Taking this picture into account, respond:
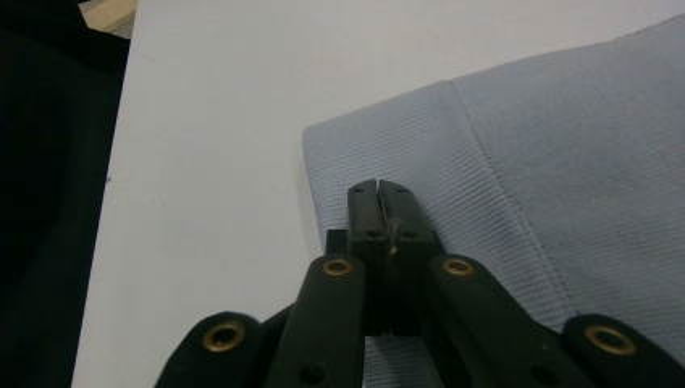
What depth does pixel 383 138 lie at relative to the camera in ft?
0.41

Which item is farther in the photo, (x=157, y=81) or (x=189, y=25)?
(x=189, y=25)

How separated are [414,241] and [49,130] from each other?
21.5cm

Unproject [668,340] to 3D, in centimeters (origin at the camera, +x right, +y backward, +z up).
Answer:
(6.9, -7.4, -3.1)

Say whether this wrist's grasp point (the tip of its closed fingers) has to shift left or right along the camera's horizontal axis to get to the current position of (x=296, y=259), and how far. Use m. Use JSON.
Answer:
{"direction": "left", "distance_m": 0.025}

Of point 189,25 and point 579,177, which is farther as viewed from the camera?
point 189,25

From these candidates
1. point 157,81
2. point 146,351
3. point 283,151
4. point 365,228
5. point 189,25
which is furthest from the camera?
point 189,25

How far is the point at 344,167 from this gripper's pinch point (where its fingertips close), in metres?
0.02

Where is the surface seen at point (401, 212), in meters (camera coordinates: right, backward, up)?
(0.015, -0.088, -0.005)

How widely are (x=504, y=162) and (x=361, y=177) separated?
0.141 ft

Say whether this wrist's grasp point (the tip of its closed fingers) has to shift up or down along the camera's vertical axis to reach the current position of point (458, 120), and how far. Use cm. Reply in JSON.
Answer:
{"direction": "up", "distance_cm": 3.0}

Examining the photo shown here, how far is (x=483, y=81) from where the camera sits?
4.91 inches

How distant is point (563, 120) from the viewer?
0.10 meters

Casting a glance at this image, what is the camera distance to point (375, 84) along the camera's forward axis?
0.524 ft

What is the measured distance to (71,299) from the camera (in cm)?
15.2

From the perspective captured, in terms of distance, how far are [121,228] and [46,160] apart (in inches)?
3.16

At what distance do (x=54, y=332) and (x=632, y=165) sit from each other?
215 millimetres

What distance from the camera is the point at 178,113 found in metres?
0.17

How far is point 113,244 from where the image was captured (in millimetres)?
139

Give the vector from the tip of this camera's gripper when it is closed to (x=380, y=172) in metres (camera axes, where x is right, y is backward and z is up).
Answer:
(0.004, -0.002, 0.014)

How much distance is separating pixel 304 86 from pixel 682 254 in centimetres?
14.4

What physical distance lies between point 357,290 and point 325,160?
66 mm

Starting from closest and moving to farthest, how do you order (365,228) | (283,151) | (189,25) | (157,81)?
(365,228), (283,151), (157,81), (189,25)

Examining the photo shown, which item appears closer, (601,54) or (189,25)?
(601,54)

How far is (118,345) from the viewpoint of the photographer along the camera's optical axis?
119 mm

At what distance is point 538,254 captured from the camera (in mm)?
84

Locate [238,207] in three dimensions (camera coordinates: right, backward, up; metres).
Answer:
(-0.041, -0.139, -0.006)
